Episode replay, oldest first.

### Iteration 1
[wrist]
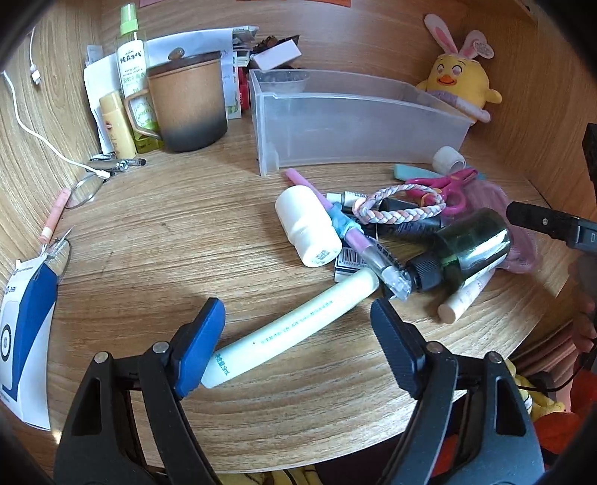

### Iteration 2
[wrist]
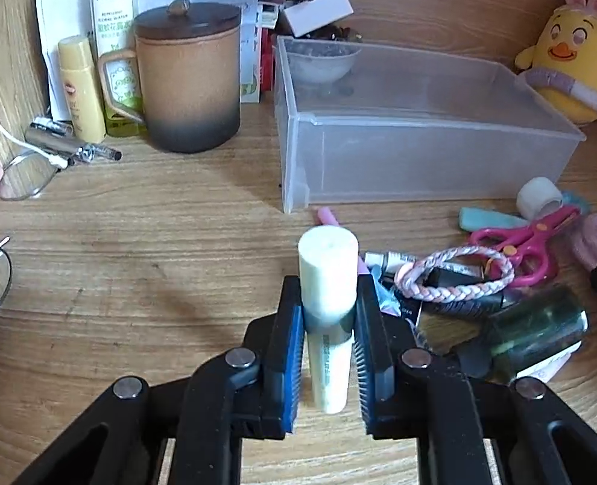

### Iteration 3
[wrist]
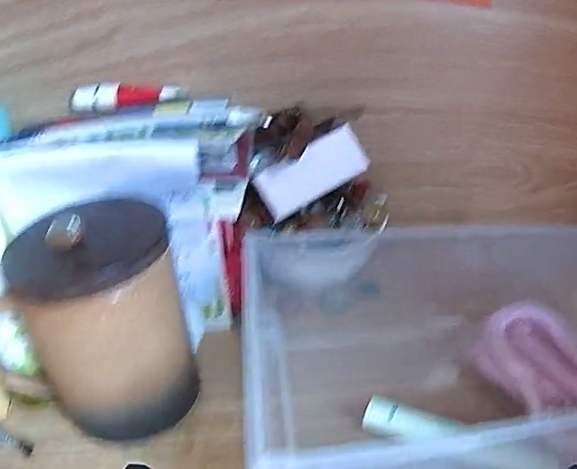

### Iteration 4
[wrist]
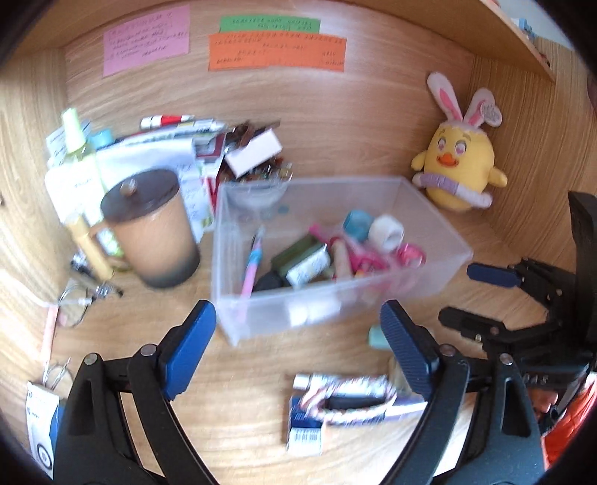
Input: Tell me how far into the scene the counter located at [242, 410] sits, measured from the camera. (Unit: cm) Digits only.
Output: 14.8
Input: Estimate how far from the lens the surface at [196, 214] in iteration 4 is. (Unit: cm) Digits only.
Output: 28.3
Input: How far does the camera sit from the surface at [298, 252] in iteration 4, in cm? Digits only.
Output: 21.8
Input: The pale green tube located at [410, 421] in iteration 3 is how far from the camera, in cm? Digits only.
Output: 23.5
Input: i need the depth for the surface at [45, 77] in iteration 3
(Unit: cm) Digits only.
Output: 34.8
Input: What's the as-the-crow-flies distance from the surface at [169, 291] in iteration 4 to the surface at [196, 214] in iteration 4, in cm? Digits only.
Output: 10.9
